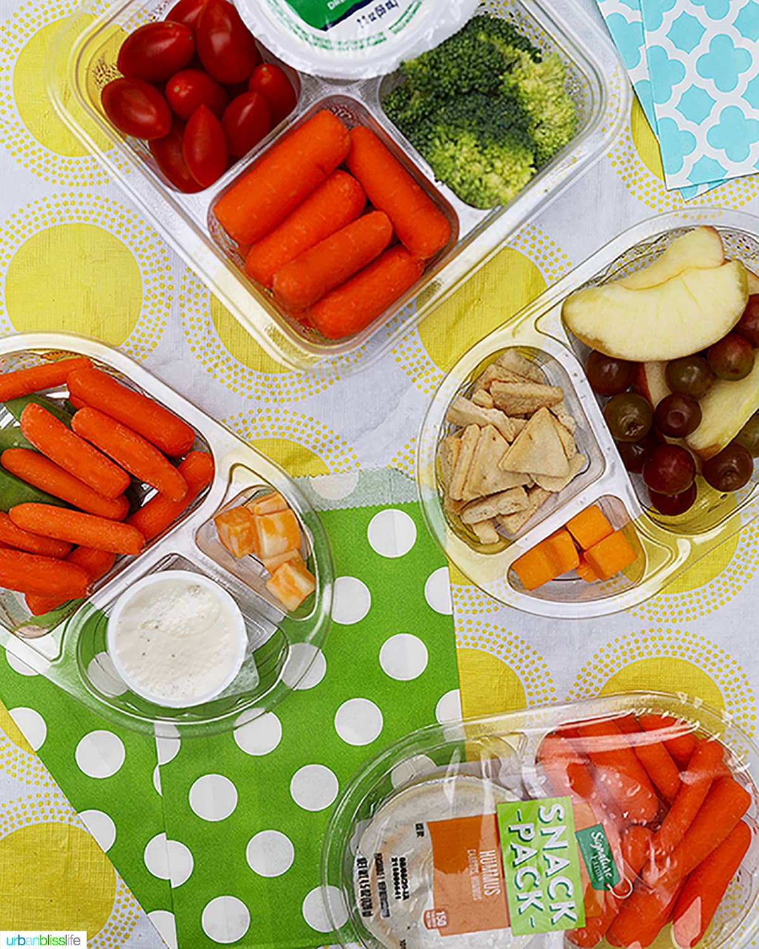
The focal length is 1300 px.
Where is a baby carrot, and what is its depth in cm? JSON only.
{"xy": [283, 178], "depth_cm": 51.5}
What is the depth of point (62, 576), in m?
0.517
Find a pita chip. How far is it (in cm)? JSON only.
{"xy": [524, 397], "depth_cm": 52.9}
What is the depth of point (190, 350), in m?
0.557
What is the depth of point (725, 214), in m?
0.541
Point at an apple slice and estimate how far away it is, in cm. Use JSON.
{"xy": [660, 313], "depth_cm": 50.7}
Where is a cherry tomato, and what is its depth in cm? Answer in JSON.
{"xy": [204, 146], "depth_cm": 50.7}
